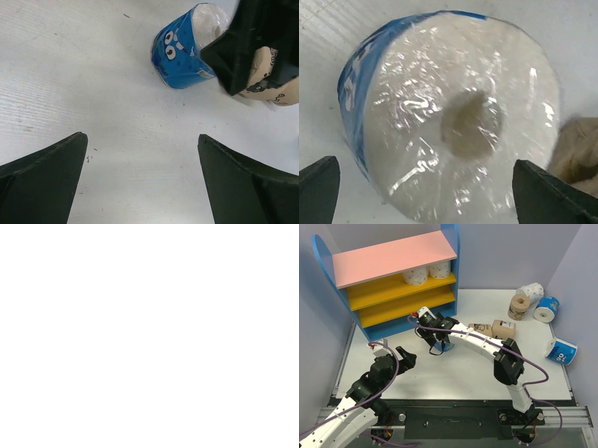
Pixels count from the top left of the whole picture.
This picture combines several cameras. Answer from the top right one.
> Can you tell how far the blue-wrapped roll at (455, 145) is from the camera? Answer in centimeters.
Roughly 17.0cm from the viewpoint.
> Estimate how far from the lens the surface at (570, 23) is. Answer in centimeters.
The surface at (570, 23) sits about 30.9cm away.
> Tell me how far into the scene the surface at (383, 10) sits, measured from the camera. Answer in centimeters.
The surface at (383, 10) sits about 24.9cm away.
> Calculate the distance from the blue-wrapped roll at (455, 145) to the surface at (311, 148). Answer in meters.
Straight line: 0.128m.
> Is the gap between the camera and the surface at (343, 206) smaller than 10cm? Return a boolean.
False
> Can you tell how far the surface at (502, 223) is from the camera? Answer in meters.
About 0.321m from the camera.
